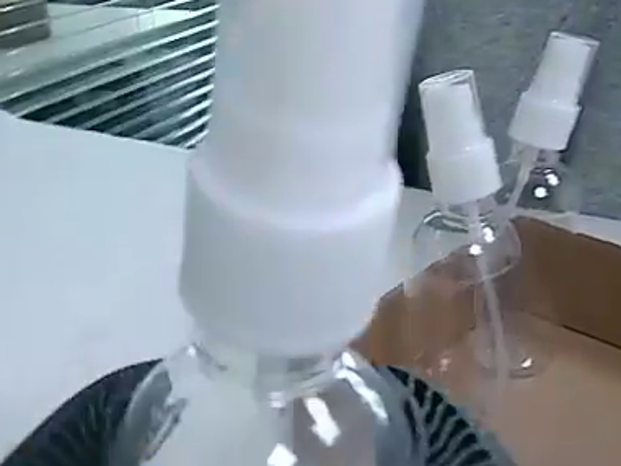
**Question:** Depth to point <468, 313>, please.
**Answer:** I'd say 27.9cm.

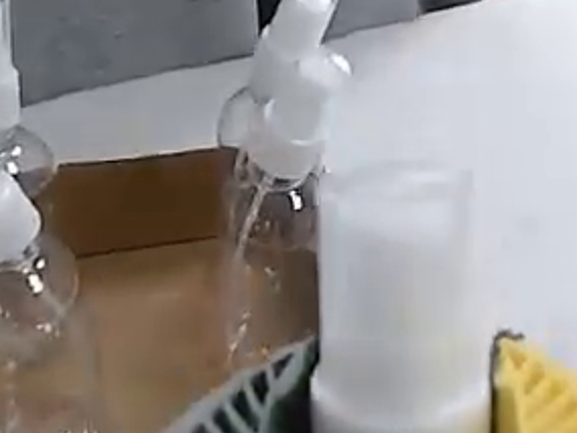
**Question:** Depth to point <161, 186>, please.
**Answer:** I'd say 39.7cm.

